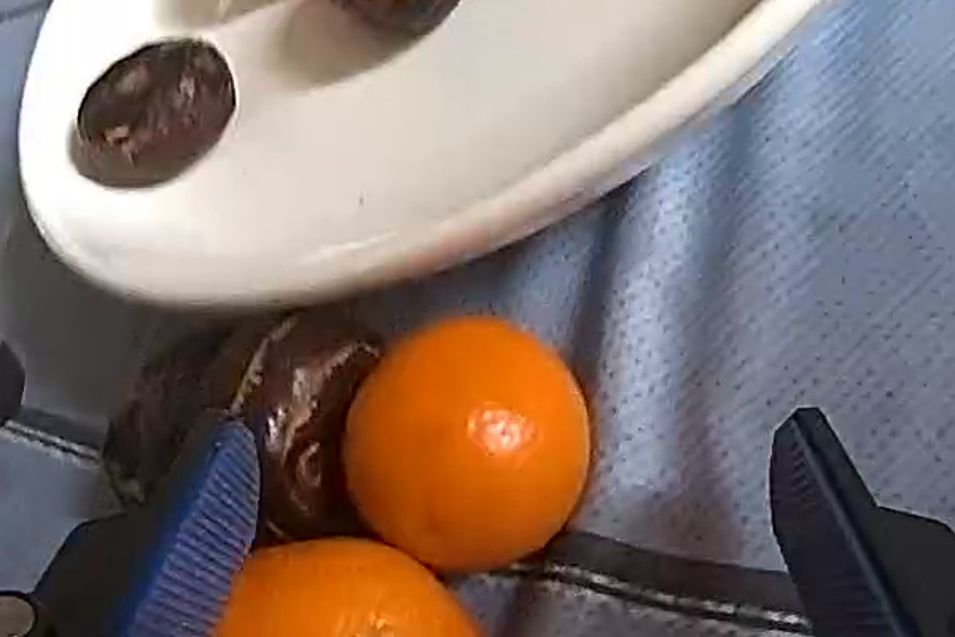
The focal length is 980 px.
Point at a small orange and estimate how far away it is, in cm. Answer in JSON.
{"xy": [471, 425], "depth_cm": 12.9}
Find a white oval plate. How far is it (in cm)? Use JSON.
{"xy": [373, 160], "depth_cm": 20.2}
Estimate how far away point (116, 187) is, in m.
0.221
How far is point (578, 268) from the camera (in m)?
0.171
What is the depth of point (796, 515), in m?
0.103
